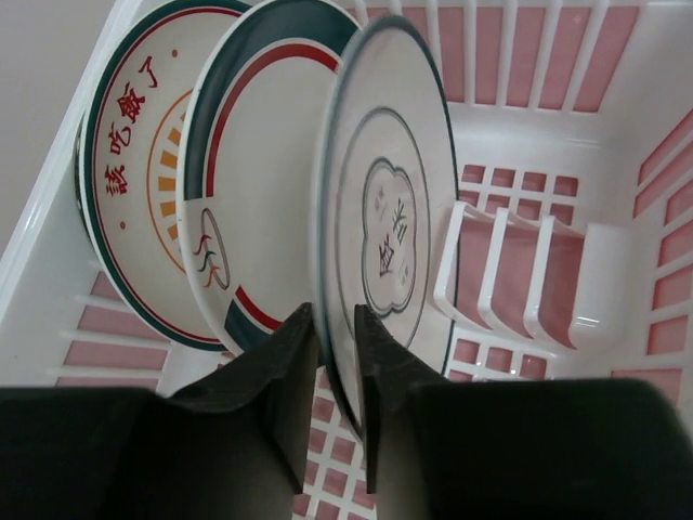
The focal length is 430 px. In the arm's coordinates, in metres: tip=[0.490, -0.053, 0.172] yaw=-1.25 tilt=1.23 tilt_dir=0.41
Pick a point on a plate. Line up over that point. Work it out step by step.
Plate: at (263, 89)
Spot straight below the gripper: (333, 312)
Gap right in the image ≈ -0.029 m
Gap up in the image ≈ 0.095 m
Image right, in the arm's axes = (cos(yaw), sin(yaw)) = (cos(-1.25), sin(-1.25)) = (0.315, -0.949)
Image up, in the arm's axes = (-sin(yaw), cos(yaw)) = (0.949, 0.315)
Move = gap right × image right + gap up × image up = -0.029 × (0.315, -0.949) + 0.095 × (0.949, 0.315) = (0.081, 0.057) m
Goal = tip + move = (0.490, -0.053) + (0.081, 0.057) = (0.571, 0.004) m
Length of the move = √(0.081² + 0.057²) = 0.099 m
Lined up before moving (within 0.02 m)? 0.099 ≥ 0.02, so no
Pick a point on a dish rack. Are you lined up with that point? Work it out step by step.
Dish rack: at (569, 91)
Spot straight below the gripper: (333, 312)
Gap right in the image ≈ 0.117 m
Gap up in the image ≈ 0.142 m
Image right, in the arm's axes = (cos(yaw), sin(yaw)) = (cos(-1.25), sin(-1.25)) = (0.315, -0.949)
Image up, in the arm's axes = (-sin(yaw), cos(yaw)) = (0.949, 0.315)
Move = gap right × image right + gap up × image up = 0.117 × (0.315, -0.949) + 0.142 × (0.949, 0.315) = (0.172, -0.066) m
Goal = tip + move = (0.490, -0.053) + (0.172, -0.066) = (0.662, -0.119) m
Length of the move = √(0.172² + (-0.066)²) = 0.184 m
Lined up (within 0.02 m)? 0.184 ≥ 0.02, so no
